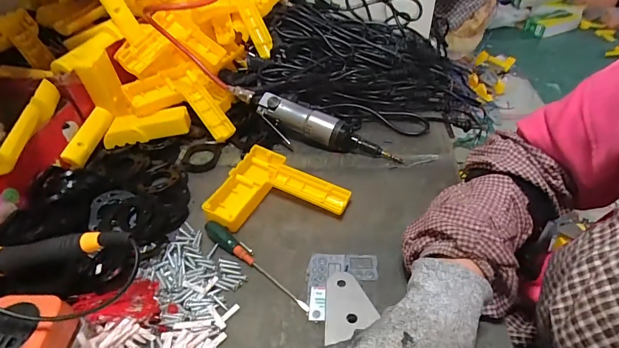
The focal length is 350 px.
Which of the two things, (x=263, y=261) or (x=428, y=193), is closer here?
(x=263, y=261)

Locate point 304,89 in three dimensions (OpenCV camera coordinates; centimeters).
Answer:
(-0.8, -13.3, 55.2)

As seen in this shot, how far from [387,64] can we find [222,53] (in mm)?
275

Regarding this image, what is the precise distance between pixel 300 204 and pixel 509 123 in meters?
1.62

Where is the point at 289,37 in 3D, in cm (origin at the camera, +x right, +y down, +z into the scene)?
(-3.4, -22.8, 58.6)

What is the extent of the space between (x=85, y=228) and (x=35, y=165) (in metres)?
0.09

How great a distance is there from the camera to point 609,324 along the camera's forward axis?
21.3 cm

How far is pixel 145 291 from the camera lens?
33.1 cm

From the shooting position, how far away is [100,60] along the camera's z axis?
46.4 cm

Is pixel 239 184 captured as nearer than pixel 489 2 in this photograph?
Yes

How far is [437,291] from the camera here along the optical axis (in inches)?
10.39

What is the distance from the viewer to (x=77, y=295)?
330 mm

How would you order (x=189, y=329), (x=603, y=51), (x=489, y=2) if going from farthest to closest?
(x=603, y=51), (x=489, y=2), (x=189, y=329)

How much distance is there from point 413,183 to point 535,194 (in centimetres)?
13.1

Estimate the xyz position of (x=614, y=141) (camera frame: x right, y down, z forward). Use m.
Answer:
(0.231, -0.025, 0.267)

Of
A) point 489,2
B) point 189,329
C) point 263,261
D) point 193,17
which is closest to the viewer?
point 189,329

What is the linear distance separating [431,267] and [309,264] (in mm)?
131

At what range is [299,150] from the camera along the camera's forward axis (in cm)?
50.0

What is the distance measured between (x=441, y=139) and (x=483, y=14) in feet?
2.68

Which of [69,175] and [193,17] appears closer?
[69,175]

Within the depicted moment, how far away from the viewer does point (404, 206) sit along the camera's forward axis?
41.1 centimetres

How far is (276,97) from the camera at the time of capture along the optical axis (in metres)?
0.50

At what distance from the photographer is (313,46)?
591 millimetres
